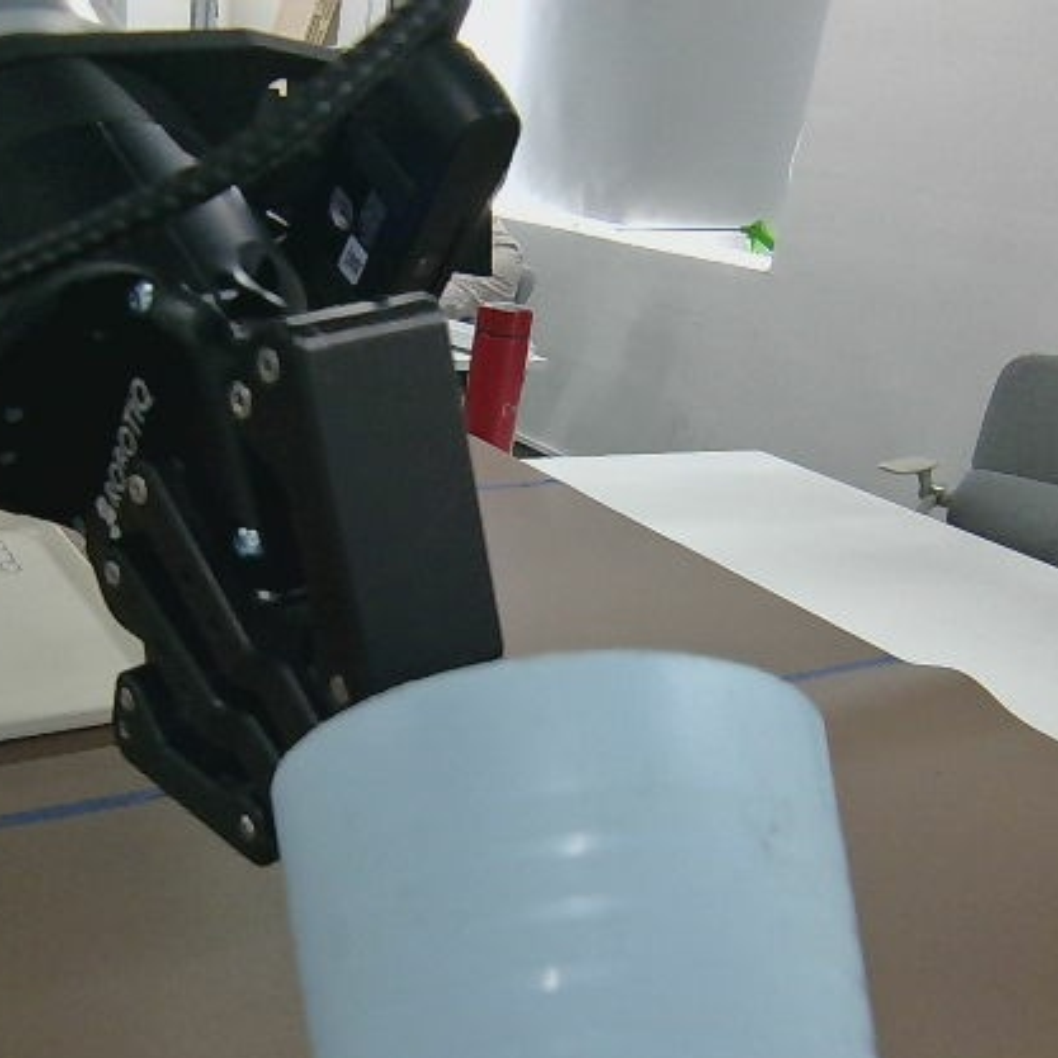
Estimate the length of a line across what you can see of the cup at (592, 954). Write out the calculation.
True span ≈ 7.6 cm
Endpoints: (304, 997), (856, 916)
Span in pixels = √((856 - 304)² + (997 - 916)²) = 558 px
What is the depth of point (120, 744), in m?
0.277
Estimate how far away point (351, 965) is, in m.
0.152
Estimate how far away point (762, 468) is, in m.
1.700
